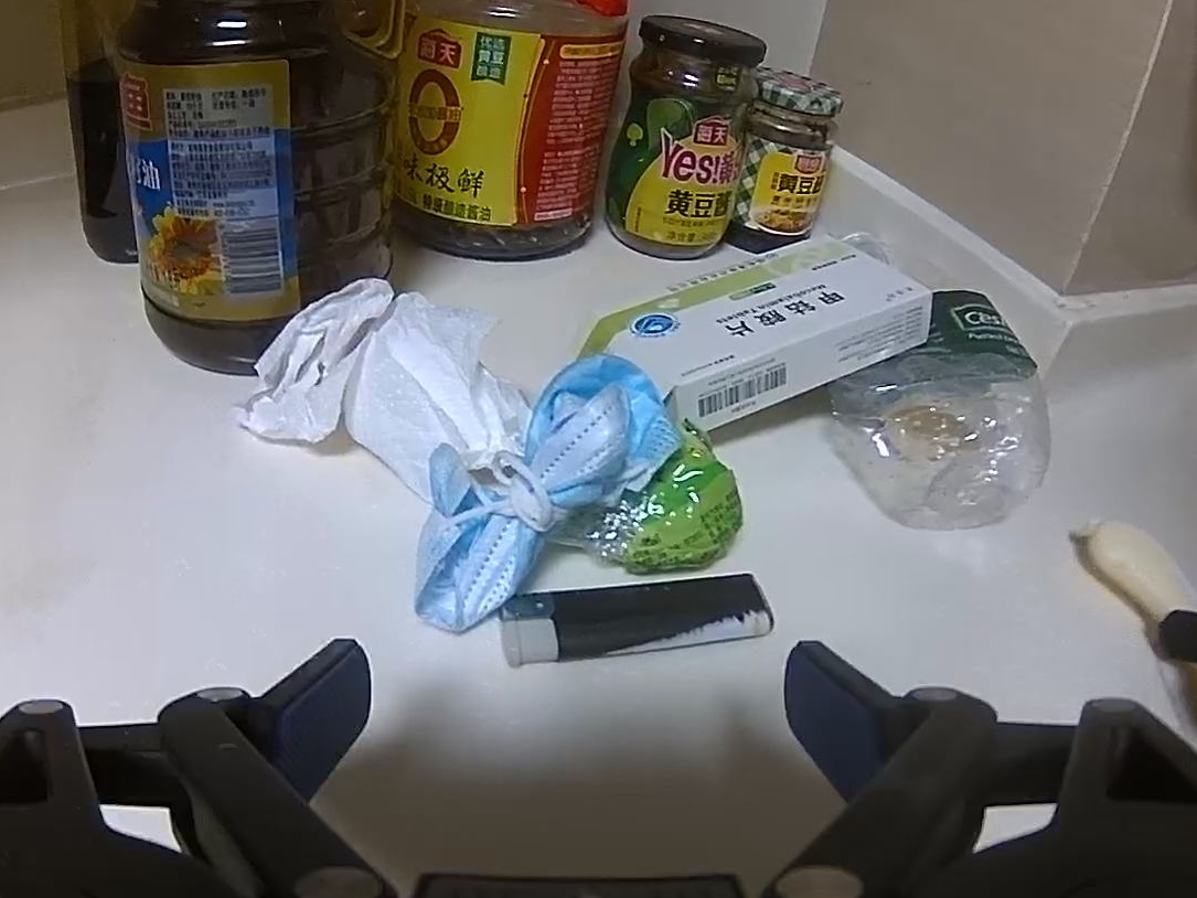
Operator: On a mirror-reversed display of this view, which side of the smaller checked-lid jar seen at (792, 159) would the knotted blue mask show up on, right or left?
A) right
B) left
Robot: A)
Operator: For a person standing opposite the camera and facing it, which side of the green wrapper is the crumpled tissue on from their point of view, left or right?
A) left
B) right
Robot: B)
Operator: If they were matching objects, which would take up fewer pixels in this wrist-camera shot, the crumpled tissue or the green-label jar seen at (691, 137)?
A) the crumpled tissue
B) the green-label jar
Robot: B)
Operator: With a depth crop keeping only points closer than some threshold, which of the black-and-white tube or the green-label jar seen at (691, 137) could be kept while the other is removed?
A) the black-and-white tube
B) the green-label jar
Robot: A)
Operator: Suppose a robot drags the smaller checked-lid jar seen at (792, 159) a little to the right. Relative to the image, is that toward the centre or away from the centre?
A) away from the centre
B) toward the centre
Robot: A)
Operator: To stop the black-and-white tube from being pushed sideways into the dark oil bottle seen at (238, 120), which side of the black-and-white tube should a stopper go on, right or left, as the camera sees it?
A) left
B) right
Robot: A)
